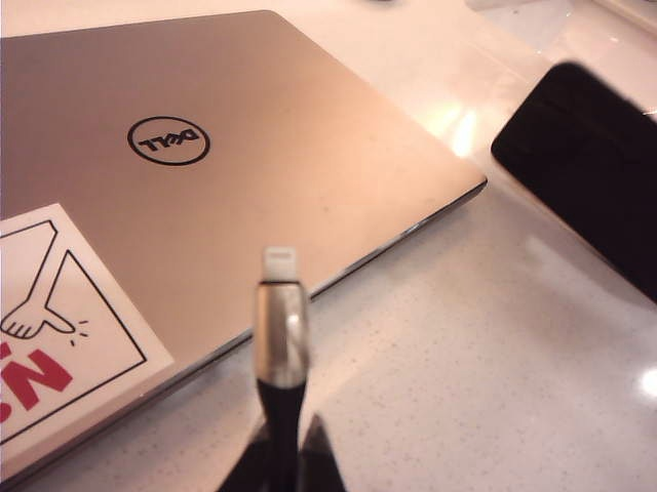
What's the straight-line gap from fingertip to the phone at (585, 169) in mm? Return JSON.
Answer:
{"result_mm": 282}
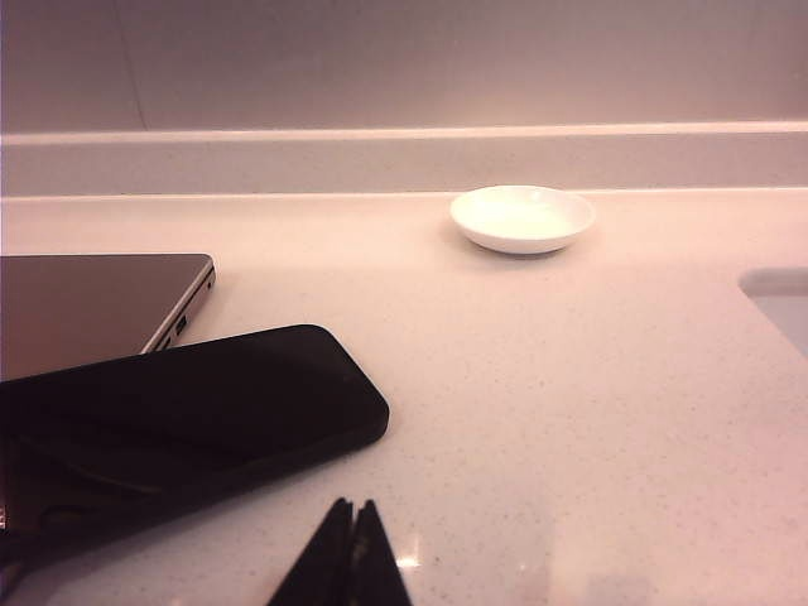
What's the straight-line gap from fingertip to the small white dish at (524, 219) in mm? Return JSON.
Answer:
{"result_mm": 366}
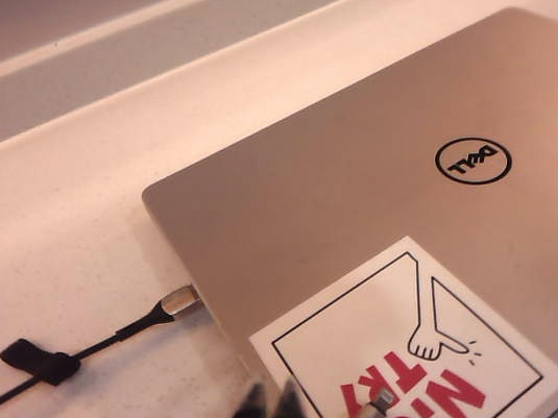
What's the straight-line gap from fingertip to the plug at (179, 300) in mm? Return JSON.
Answer:
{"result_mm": 152}
